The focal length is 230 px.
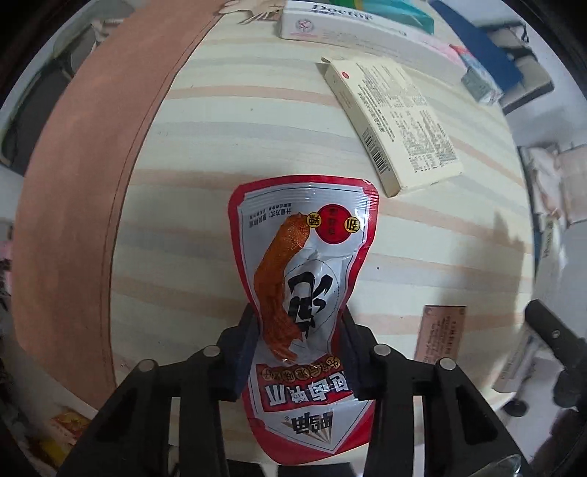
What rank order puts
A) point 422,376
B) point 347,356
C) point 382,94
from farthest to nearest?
point 382,94, point 347,356, point 422,376

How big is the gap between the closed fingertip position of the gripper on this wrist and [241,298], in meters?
0.04

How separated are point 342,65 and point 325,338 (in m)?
0.24

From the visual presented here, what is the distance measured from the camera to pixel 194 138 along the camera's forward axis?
0.527 feet

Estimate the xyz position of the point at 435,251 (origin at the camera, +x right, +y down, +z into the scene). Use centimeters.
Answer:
(11.9, 0.2, 16.8)

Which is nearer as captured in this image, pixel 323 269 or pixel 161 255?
pixel 323 269

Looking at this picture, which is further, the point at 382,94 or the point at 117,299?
the point at 382,94

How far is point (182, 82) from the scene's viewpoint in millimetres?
167

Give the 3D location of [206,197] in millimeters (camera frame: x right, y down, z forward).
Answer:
(-68, -39, 156)

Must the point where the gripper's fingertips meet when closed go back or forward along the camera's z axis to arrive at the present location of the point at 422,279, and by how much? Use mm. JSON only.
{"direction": "forward", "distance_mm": 34}

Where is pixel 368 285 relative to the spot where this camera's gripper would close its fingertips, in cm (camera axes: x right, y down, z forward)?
(5.4, -0.8, 2.9)

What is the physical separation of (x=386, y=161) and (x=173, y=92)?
0.718 feet

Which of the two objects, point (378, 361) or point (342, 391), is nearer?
point (378, 361)

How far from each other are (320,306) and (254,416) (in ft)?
0.24

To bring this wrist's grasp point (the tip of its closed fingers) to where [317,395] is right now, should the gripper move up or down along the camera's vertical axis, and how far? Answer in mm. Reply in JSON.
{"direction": "down", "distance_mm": 40}

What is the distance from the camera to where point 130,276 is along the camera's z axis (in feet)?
0.47

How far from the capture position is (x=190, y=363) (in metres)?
0.07

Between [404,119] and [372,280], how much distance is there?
0.15 m

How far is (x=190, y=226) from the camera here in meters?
0.15

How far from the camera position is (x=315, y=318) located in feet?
0.33

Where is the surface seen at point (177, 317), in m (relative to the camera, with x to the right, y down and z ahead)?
(-0.087, 0.050, 0.143)

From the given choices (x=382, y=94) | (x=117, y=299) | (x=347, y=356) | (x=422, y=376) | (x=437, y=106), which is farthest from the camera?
(x=437, y=106)

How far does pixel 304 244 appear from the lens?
3.89 inches

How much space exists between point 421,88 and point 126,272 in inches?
14.54

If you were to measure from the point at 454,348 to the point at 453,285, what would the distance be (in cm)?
6.2

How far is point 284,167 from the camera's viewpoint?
0.16 metres

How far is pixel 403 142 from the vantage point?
0.527ft
